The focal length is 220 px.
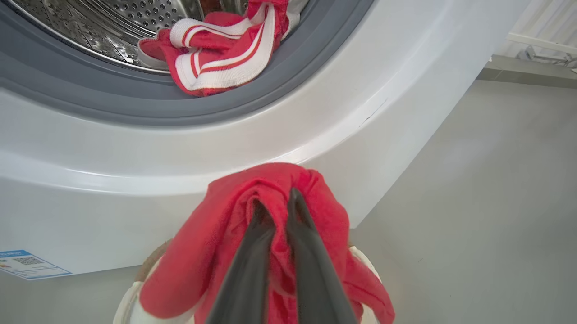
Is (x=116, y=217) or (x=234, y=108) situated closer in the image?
(x=234, y=108)

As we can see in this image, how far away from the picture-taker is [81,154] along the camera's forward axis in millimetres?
194

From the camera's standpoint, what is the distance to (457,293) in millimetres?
452

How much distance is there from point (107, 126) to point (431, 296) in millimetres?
595

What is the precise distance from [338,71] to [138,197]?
0.24 metres

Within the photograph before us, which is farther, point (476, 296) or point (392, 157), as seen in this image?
point (476, 296)

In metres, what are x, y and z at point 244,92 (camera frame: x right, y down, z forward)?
(-0.039, -0.070, 0.190)

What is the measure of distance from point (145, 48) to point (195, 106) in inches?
3.38

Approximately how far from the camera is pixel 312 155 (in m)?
0.25

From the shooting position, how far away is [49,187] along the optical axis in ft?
0.63

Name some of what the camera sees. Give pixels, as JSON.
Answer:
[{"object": "perforated steel drum", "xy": [89, 22]}, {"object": "blue-white label", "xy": [26, 266]}]

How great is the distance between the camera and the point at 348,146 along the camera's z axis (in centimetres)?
25.1

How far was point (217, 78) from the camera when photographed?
0.18 m

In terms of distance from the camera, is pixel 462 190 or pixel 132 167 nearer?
pixel 132 167

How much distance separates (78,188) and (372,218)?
1.759ft

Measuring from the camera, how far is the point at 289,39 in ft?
0.55

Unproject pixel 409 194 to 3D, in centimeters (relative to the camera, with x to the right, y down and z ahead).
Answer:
(34.0, 5.8, 61.4)

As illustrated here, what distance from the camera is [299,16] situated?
0.544ft
